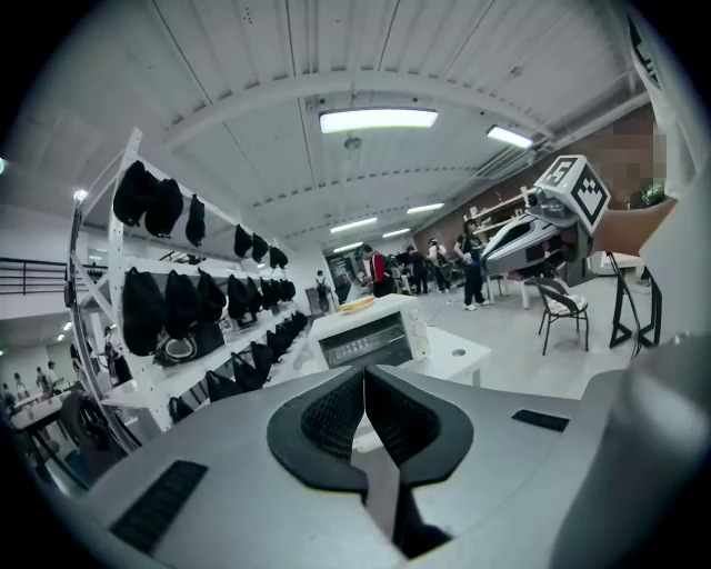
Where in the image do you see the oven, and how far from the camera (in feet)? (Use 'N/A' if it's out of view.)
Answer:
<371, 338>, 2.0ft
